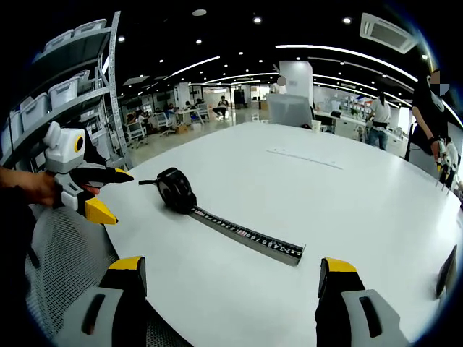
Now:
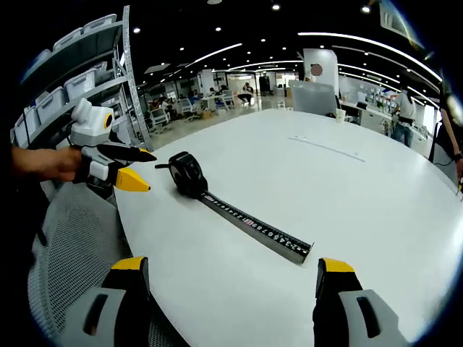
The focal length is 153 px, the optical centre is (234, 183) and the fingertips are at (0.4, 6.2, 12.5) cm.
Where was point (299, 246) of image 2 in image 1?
[293, 250]
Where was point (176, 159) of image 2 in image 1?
[166, 175]
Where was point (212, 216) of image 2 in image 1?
[203, 229]
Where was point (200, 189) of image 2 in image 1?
[189, 204]
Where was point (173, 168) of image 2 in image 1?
[163, 184]
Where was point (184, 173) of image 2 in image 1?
[174, 188]
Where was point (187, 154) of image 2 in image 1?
[176, 170]
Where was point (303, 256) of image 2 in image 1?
[297, 258]
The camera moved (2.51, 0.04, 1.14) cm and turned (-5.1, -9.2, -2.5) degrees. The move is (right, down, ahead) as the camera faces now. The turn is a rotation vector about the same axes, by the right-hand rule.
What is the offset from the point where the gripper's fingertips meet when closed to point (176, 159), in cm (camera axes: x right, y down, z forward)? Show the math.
In image 1: (166, 175)
Lens distortion: too large to triangulate
Depth by eye ~ 28.8 cm
Right of the camera ~ -11.4 cm
Down from the camera ~ -4.8 cm
Offset = (right, down, depth) - fingertips = (-11.4, -4.8, 28.8) - (0.4, 6.2, 12.5) = (-11.8, -11.0, 16.3) cm
Between the fingers? no
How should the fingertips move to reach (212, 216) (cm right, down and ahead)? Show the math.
In image 1: (203, 229)
Lens distortion: small
With the camera's turn undone = (203, 229) rotated by (5.1, 9.2, 2.5) degrees = (227, 213)
Disparity in x = 227 - 212 = 15 px
Pixels from centre = 227 - 234 = -7 px
Depth = (focal length * move right - pixels from centre * move ahead) / disparity = (153 * 2.51 - (-7) * 1.14) / 15 = (384.03 - (-7.98)) / 15 = 392.01 / 15 = 26.1 cm
Right of the camera ~ -3.8 cm
Down from the camera ~ 5.8 cm
Offset = (right, down, depth) - fingertips = (-3.8, 5.8, 26.1) - (0.4, 6.2, 12.5) = (-4.2, -0.4, 13.6) cm
Between the fingers? no
